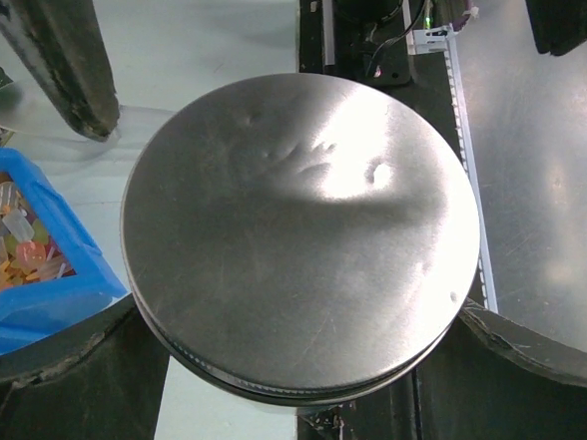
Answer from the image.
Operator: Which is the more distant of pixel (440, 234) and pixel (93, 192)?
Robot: pixel (93, 192)
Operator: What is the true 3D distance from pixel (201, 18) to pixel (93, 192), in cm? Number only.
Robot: 21.9
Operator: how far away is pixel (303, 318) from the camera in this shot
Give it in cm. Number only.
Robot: 8.6
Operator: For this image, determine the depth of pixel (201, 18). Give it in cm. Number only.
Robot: 46.7
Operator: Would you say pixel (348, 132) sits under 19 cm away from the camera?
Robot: yes
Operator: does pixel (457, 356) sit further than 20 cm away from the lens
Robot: no
